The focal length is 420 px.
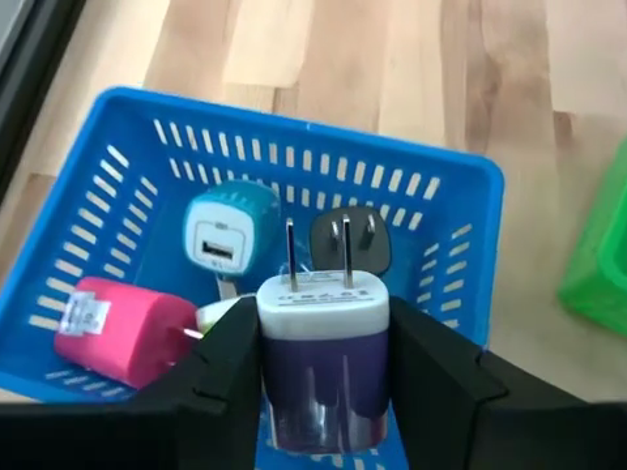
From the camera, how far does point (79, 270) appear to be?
0.520 ft

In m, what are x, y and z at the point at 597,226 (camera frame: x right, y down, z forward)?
(0.109, -0.003, 0.168)

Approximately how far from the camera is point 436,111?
0.731 feet

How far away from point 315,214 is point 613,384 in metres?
0.141

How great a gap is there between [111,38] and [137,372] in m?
0.199

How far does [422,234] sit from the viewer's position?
0.602ft

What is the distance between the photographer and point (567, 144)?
0.706 ft

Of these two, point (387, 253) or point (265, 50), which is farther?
point (265, 50)

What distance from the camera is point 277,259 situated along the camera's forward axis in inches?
7.47

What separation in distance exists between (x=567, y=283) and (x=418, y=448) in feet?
0.419

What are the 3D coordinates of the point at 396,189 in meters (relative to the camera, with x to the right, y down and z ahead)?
(0.032, -0.018, 0.169)

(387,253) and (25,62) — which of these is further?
(25,62)

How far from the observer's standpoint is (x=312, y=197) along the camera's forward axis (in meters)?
0.186

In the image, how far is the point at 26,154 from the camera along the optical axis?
0.213 metres

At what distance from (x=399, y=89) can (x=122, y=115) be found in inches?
5.51

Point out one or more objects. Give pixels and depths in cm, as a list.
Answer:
- blue tray [102, 196]: 16.2 cm
- white-and-purple charger [323, 345]: 8.1 cm

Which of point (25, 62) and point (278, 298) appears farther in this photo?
point (25, 62)

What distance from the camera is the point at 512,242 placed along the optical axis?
19.8 cm
